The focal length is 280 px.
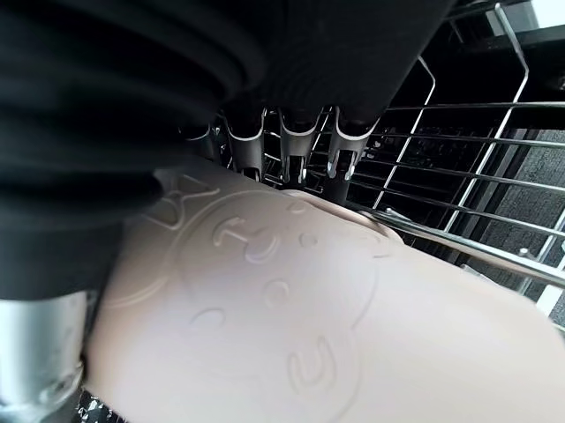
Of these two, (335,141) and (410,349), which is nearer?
(410,349)

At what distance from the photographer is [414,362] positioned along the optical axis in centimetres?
6.8

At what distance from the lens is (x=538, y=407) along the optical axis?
6.6 centimetres

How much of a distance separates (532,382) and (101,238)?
0.359 feet

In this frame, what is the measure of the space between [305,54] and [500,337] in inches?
3.35

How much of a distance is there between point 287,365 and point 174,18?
73mm

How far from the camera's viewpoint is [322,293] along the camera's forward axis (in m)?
0.075

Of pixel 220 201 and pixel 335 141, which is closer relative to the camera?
pixel 220 201

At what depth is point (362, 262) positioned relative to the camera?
80 millimetres

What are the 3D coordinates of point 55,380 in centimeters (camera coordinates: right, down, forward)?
(-5.3, 3.8, 6.8)

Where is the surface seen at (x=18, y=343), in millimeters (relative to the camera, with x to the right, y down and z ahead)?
(-55, 26, 61)

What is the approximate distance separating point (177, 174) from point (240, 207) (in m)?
0.024

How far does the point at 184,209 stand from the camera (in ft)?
0.283

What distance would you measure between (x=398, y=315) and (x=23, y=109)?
90 millimetres

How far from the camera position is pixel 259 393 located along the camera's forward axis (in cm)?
6.6

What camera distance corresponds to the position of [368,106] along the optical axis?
0.083m

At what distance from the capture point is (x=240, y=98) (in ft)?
0.254

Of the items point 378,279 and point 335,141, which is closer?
point 378,279

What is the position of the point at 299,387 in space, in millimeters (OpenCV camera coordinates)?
(7, 38, 66)

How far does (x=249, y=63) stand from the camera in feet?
0.191
